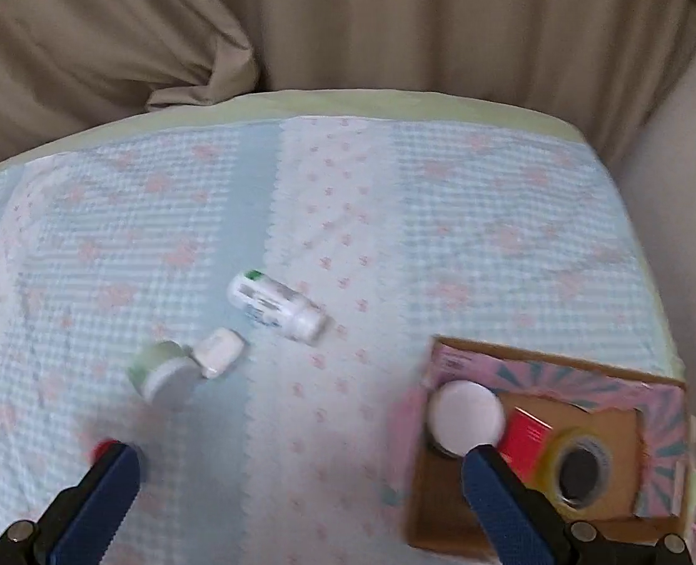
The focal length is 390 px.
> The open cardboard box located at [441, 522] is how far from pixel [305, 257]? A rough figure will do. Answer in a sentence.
The distance of pixel [305, 257] from the open cardboard box located at [441, 522] is about 32 centimeters.
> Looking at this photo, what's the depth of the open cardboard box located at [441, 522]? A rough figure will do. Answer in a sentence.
The depth at the open cardboard box located at [441, 522] is 30 centimeters.
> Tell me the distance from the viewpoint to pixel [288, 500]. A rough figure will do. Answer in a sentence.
Pixel [288, 500] appears at a camera distance of 32 centimeters.
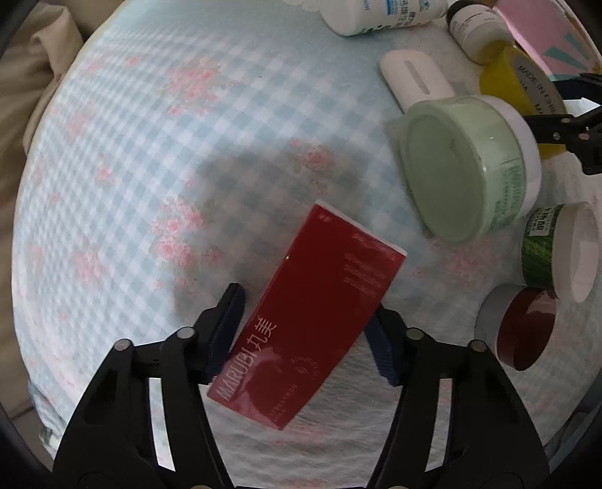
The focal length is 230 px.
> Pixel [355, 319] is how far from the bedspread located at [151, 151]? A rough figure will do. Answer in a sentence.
The distance of the bedspread located at [151, 151] from pixel [355, 319] is about 17 centimeters.
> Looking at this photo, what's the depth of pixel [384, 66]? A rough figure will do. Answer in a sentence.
The depth at pixel [384, 66] is 12 centimeters.
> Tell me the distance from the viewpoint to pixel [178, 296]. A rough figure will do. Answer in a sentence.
Pixel [178, 296] appears at a camera distance of 13 centimeters.
